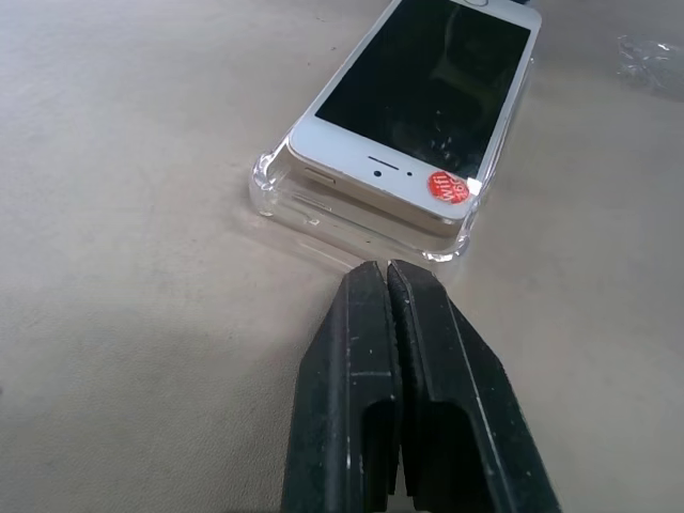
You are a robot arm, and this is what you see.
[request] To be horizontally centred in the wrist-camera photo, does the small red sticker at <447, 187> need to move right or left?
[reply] Left
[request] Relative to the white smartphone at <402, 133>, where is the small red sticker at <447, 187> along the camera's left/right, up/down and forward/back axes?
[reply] Right: 1.0 cm / down: 1.7 cm / back: 1.0 cm
